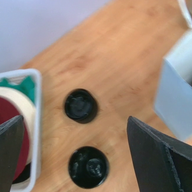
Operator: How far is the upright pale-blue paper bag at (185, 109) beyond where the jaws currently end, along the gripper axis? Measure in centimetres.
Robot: 11.6 cm
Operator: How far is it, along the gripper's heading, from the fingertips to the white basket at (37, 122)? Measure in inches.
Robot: 7.8 in
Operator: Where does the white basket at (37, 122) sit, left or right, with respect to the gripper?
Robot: left
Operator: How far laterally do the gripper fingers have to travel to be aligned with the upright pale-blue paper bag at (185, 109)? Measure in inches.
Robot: 7.5 in to the right
